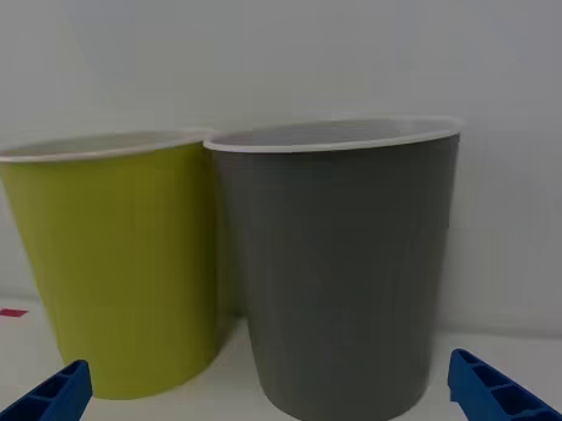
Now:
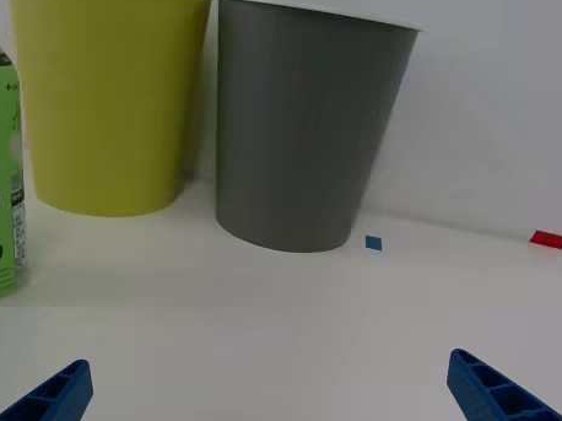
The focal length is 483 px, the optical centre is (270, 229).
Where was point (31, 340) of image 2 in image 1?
out of view
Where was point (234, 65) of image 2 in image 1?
[235, 222]
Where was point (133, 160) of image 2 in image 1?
[152, 333]
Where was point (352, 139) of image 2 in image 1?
[393, 285]
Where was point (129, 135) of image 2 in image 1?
[143, 309]
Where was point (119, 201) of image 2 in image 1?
[147, 378]
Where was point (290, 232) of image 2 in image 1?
[339, 401]
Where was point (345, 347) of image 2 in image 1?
out of view
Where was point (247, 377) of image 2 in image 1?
out of view
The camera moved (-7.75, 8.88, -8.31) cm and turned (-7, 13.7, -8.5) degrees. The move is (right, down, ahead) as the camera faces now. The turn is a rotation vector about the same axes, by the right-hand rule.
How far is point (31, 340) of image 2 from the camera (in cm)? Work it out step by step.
Same point in image 1: out of view, so can't triangulate
Depth ≈ 31.2 cm
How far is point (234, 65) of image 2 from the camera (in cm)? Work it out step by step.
Same point in image 1: (235, 222)
Lens distortion: small
With the camera's turn undone = (235, 222) rotated by (7, -13.7, 8.5) degrees = (120, 146)
Parallax in x = 120 - 234 = -114 px
Pixels from centre = 120 - 270 = -150 px
Depth = (focal length × move right - pixels from centre × move ahead) / parallax = (483 × (-7.75) - (-150) × (-8.31)) / (-114) = (-3743.25 - 1246.5) / (-114) = -4989.75 / (-114) = 43.8 cm
